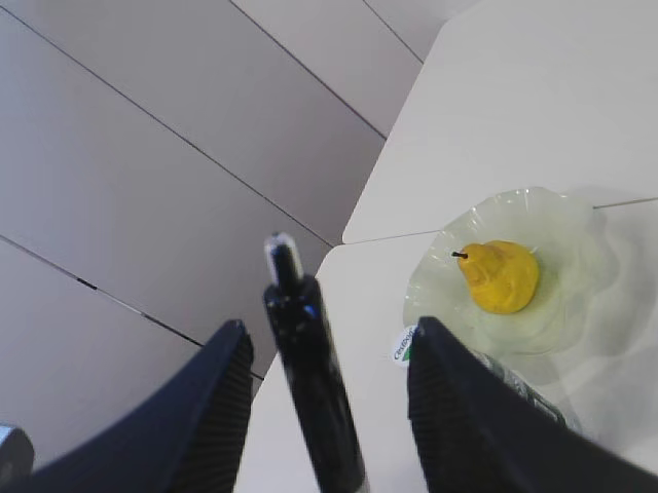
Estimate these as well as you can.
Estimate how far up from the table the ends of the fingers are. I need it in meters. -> 0.335
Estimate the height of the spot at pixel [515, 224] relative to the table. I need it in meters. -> 0.031
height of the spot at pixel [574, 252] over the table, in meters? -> 0.017
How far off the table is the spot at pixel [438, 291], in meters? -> 0.035
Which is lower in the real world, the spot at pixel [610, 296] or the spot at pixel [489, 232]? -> spot at pixel [610, 296]
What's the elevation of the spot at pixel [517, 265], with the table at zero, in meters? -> 0.047
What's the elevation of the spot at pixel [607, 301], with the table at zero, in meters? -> 0.000
